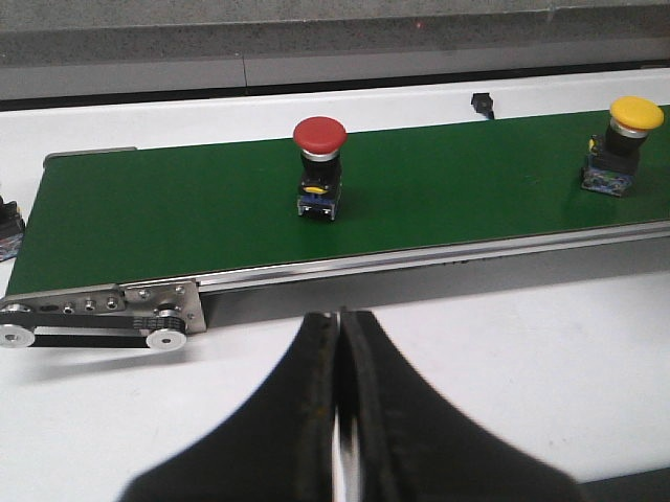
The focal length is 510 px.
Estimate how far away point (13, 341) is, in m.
0.342
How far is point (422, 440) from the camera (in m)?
0.067
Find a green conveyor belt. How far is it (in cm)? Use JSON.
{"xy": [119, 217], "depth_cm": 40.5}
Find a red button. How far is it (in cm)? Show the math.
Position in the image: (317, 135)
Endpoints: (293, 135), (347, 135)
Span in the image = 347 - 293 = 54 px
Real span ≈ 3.7 cm
Distance = focal length * real span / span in the image = 510 * 3.7 / 54 = 34.9 cm
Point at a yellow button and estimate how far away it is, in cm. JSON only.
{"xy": [633, 112], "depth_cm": 38.3}
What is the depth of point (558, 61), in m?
0.679
